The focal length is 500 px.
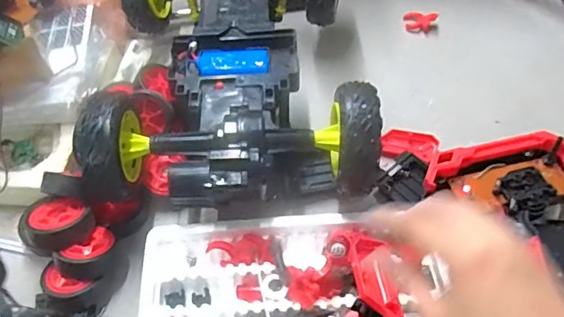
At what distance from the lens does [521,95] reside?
58.5cm

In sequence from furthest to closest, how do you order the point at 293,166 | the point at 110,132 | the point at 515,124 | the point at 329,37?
the point at 329,37
the point at 515,124
the point at 293,166
the point at 110,132

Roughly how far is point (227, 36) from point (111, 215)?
0.22 m

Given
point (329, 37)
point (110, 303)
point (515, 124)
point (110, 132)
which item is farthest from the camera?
point (329, 37)

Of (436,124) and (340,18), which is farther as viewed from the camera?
(340,18)

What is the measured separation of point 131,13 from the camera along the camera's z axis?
1.835 feet

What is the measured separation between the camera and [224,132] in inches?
16.44

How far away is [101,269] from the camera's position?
1.468 feet

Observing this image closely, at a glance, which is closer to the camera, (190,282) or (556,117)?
(190,282)

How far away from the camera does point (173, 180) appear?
0.41 meters

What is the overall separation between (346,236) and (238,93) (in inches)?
6.36

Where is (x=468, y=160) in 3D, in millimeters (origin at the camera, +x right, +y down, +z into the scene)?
(167, 2, 472)

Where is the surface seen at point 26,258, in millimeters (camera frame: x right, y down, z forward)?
(-247, 97, 466)

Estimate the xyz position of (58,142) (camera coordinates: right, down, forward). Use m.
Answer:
(-0.235, -0.017, 0.509)

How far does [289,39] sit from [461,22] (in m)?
0.27

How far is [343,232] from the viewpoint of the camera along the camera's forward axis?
44.2cm

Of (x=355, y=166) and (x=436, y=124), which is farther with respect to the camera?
(x=436, y=124)

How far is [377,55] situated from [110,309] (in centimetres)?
42.1

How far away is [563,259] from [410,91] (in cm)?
23.7

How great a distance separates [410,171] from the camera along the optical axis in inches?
20.10

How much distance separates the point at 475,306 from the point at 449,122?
12.96 inches

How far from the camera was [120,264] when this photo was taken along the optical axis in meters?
0.46

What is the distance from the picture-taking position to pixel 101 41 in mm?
564
